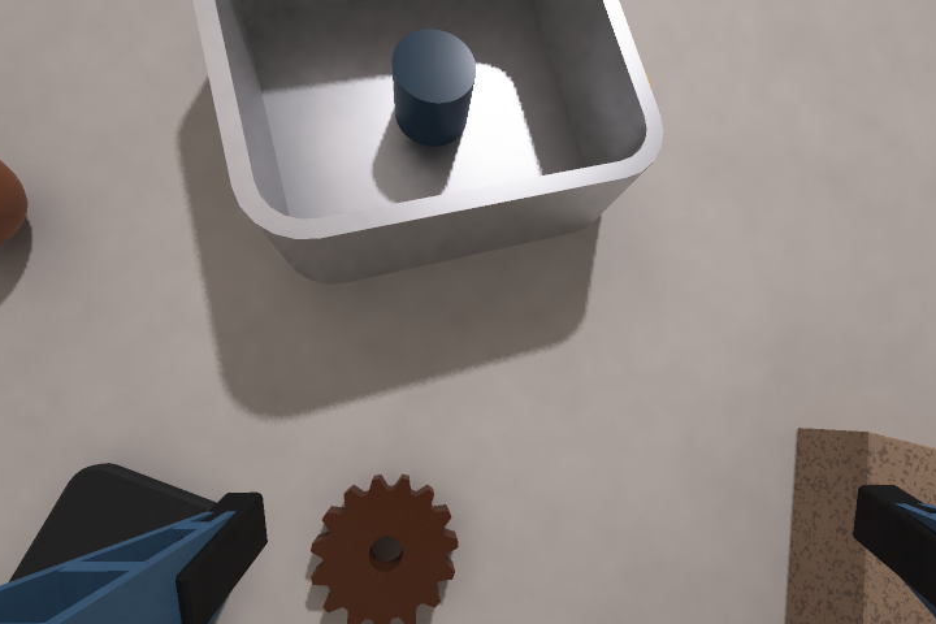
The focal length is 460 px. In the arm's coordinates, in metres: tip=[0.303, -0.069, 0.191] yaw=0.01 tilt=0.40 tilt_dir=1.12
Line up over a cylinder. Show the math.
Cylinder: at (432, 86)
Spot straight below the gripper: (470, 449)
Gap right in the image ≈ -0.020 m
Gap up in the image ≈ 0.153 m
Image right, in the arm's axes = (cos(yaw), sin(yaw)) = (cos(0.01), sin(0.01)) = (1.000, 0.010)
Image up, in the arm's axes = (-sin(yaw), cos(yaw)) = (-0.010, 1.000)
Move = gap right × image right + gap up × image up = -0.020 × (1.000, 0.010) + 0.153 × (-0.010, 1.000) = (-0.022, 0.153) m
New position = tip + move = (0.303, -0.069) + (-0.022, 0.153) = (0.281, 0.084) m
Length of the move = √((-0.022)² + 0.153²) = 0.155 m
Already lined up (within 0.02 m)? 0.155 ≥ 0.02, so no
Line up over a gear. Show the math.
Gear: at (377, 577)
Spot straight below the gripper: (470, 449)
Gap right in the image ≈ -0.038 m
Gap up in the image ≈ -0.047 m
Image right, in the arm's axes = (cos(yaw), sin(yaw)) = (cos(0.01), sin(0.01)) = (1.000, 0.010)
Image up, in the arm's axes = (-sin(yaw), cos(yaw)) = (-0.010, 1.000)
Move = gap right × image right + gap up × image up = -0.038 × (1.000, 0.010) + (-0.047) × (-0.010, 1.000) = (-0.038, -0.047) m
New position = tip + move = (0.303, -0.069) + (-0.038, -0.047) = (0.265, -0.116) m
Length of the move = √((-0.038)² + (-0.047)²) = 0.060 m
Already lined up (within 0.02 m)? 0.060 ≥ 0.02, so no
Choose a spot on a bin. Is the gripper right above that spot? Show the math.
Bin: at (356, 154)
Spot straight below the gripper: (470, 449)
Gap right in the image ≈ -0.055 m
Gap up in the image ≈ 0.139 m
Image right, in the arm's axes = (cos(yaw), sin(yaw)) = (cos(0.01), sin(0.01)) = (1.000, 0.010)
Image up, in the arm's axes = (-sin(yaw), cos(yaw)) = (-0.010, 1.000)
Move = gap right × image right + gap up × image up = -0.055 × (1.000, 0.010) + 0.139 × (-0.010, 1.000) = (-0.056, 0.138) m
New position = tip + move = (0.303, -0.069) + (-0.056, 0.138) = (0.247, 0.069) m
Length of the move = √((-0.056)² + 0.138²) = 0.149 m
Lined up (within 0.02 m)? 0.149 ≥ 0.02, so no
